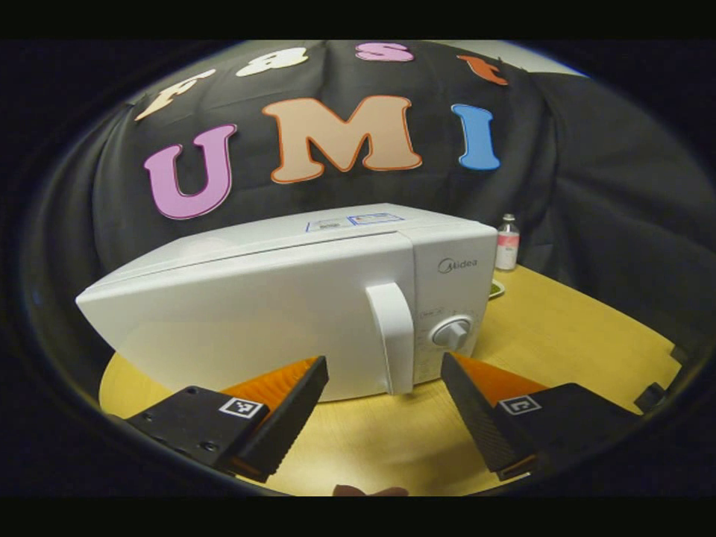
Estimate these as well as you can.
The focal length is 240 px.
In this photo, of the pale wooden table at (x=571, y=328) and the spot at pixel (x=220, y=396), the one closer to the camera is the spot at pixel (x=220, y=396).
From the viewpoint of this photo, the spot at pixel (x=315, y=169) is 51 cm away.
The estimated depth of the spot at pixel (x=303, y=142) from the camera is 47 cm.
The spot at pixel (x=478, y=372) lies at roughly 10 cm from the camera.
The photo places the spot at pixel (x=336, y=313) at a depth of 17 cm.
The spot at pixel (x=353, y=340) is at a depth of 19 cm.
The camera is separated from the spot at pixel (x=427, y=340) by 20 cm.
